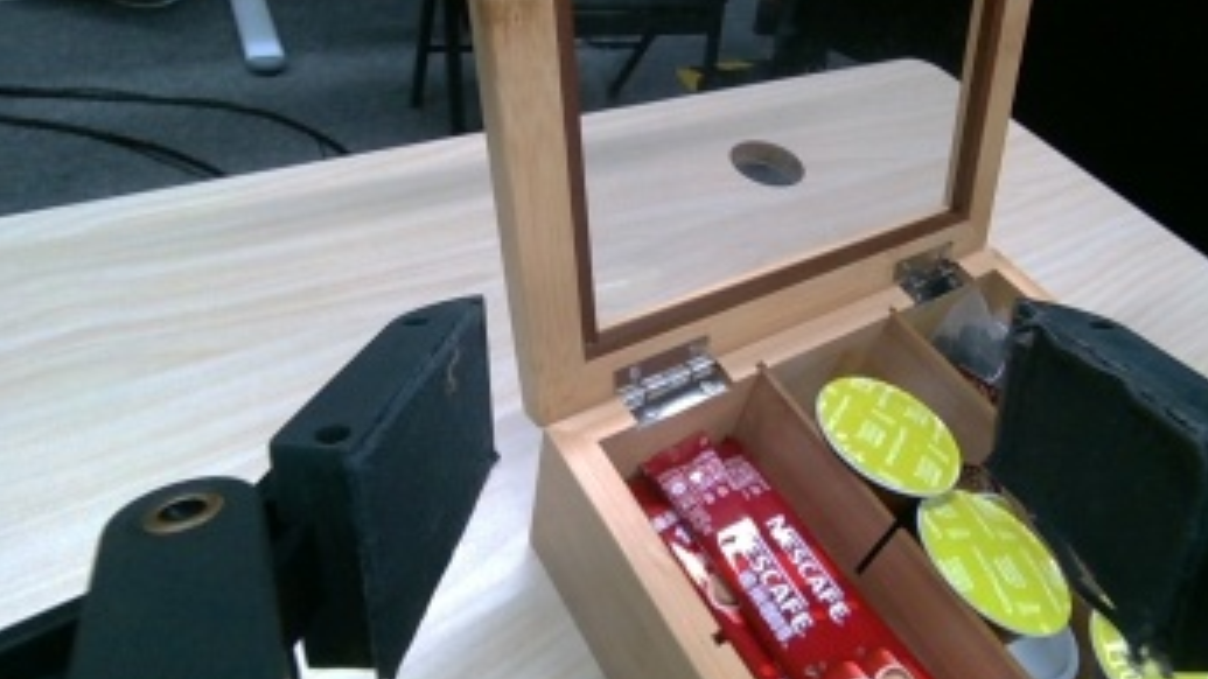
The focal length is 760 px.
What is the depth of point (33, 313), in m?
0.309
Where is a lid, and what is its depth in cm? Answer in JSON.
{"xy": [670, 253], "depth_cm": 24.9}
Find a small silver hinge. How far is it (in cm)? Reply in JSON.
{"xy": [674, 379], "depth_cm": 25.6}
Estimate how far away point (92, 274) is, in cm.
32.9
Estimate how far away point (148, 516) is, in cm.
6.7
